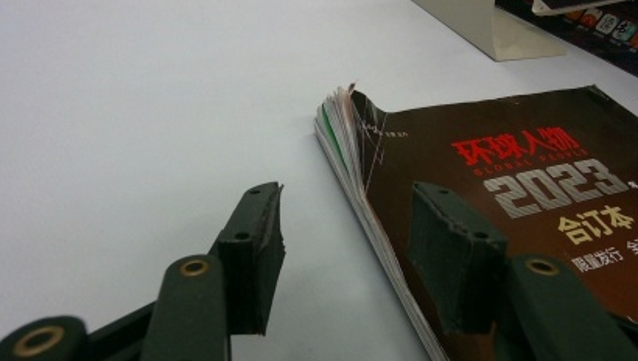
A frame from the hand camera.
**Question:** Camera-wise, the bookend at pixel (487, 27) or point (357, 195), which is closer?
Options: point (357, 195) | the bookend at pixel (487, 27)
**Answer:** point (357, 195)

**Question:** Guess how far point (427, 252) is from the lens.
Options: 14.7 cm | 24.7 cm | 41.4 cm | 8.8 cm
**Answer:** 8.8 cm

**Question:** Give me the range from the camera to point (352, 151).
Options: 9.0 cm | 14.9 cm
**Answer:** 14.9 cm

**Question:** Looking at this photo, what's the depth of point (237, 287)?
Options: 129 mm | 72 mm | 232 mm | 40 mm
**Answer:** 72 mm

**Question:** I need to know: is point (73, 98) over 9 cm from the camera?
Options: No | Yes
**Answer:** Yes

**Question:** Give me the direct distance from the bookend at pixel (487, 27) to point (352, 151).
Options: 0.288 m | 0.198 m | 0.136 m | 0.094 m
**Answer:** 0.198 m

